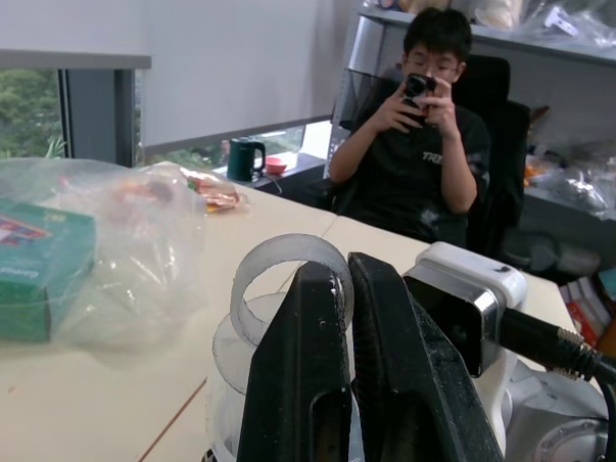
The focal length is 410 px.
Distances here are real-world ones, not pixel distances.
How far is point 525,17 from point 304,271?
153.0 centimetres

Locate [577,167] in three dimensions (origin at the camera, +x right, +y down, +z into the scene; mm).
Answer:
(922, -219, 1395)

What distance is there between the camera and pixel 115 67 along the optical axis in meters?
0.85

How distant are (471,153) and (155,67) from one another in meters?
0.84

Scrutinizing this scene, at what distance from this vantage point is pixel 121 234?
1.408ft

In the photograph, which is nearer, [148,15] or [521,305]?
[521,305]

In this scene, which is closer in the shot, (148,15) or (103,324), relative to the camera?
(103,324)

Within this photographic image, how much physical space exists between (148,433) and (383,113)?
0.90 metres

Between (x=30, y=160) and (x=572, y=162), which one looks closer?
(x=30, y=160)

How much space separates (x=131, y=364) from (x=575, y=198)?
143.1 centimetres

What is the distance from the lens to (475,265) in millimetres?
169

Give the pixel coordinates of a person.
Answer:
[424, 133]

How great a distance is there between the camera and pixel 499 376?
174 millimetres

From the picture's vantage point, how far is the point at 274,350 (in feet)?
0.22

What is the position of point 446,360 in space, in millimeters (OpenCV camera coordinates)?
(23, 22, 67)

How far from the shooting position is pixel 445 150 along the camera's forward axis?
1.05m

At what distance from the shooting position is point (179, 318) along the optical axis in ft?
1.32

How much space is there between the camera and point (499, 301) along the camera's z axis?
0.517 feet
